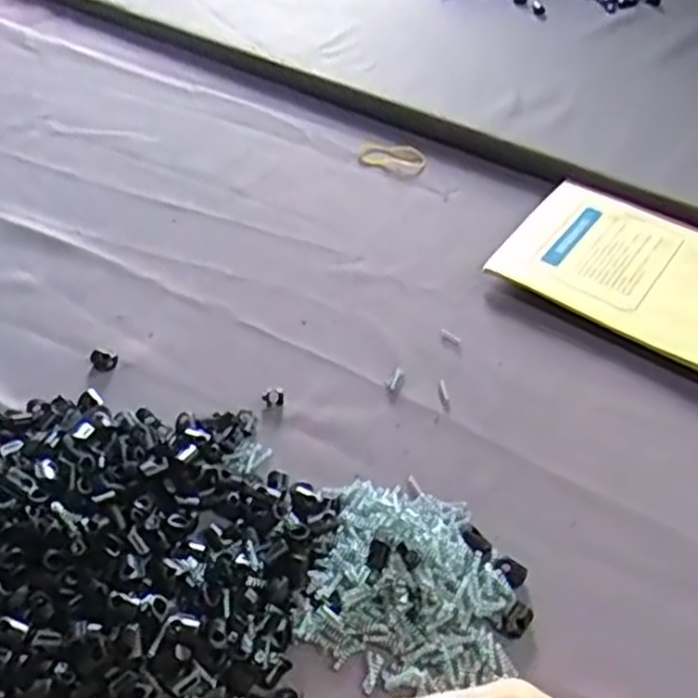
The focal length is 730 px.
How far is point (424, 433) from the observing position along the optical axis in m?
0.42

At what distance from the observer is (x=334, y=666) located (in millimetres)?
324

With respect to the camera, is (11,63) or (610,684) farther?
(11,63)

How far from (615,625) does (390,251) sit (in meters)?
0.29

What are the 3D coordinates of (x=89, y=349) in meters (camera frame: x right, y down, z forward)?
(-0.161, 0.001, 0.452)

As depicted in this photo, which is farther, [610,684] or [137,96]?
[137,96]

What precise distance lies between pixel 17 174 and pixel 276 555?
16.24 inches

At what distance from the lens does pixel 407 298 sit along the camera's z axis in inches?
19.69

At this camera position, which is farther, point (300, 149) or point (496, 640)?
point (300, 149)

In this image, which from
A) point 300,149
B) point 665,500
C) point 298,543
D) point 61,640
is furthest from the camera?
point 300,149

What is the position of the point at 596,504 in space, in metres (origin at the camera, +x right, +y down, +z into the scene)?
(0.133, 0.084, 0.395)

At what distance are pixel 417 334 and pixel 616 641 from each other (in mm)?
217

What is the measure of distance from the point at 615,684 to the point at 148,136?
1.763 ft

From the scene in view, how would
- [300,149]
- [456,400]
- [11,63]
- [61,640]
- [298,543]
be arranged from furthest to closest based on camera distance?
[11,63] → [300,149] → [456,400] → [298,543] → [61,640]

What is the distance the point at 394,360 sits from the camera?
45.9 cm

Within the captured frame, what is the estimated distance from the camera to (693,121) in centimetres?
84.8

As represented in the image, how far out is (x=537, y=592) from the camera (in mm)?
359

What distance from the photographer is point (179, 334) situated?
470mm

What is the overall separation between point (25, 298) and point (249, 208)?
0.18 m

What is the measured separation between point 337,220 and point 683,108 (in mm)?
495

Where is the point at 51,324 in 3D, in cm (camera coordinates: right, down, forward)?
(-19.1, -1.5, 47.0)

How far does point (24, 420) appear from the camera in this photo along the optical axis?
39.4cm

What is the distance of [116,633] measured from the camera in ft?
1.04
